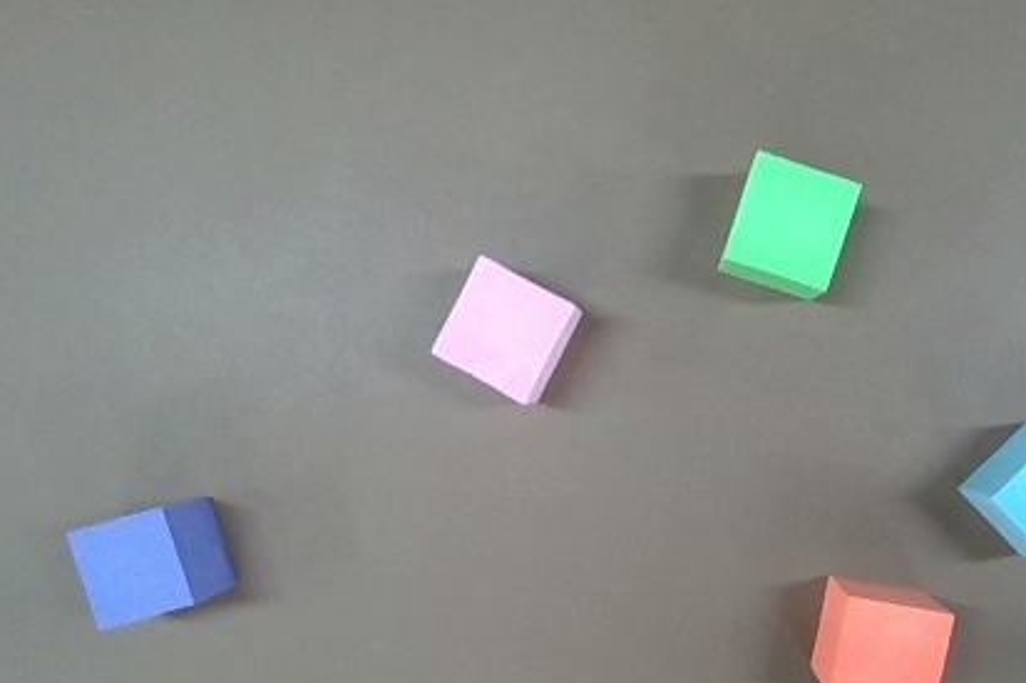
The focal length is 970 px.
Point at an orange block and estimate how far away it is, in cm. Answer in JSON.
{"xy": [883, 644], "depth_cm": 54.9}
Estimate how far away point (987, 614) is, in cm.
60.9
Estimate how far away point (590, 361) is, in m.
0.596
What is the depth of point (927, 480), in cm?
60.0
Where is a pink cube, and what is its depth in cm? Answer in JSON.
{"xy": [508, 329], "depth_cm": 53.6}
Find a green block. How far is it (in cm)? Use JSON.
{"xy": [793, 217], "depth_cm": 52.6}
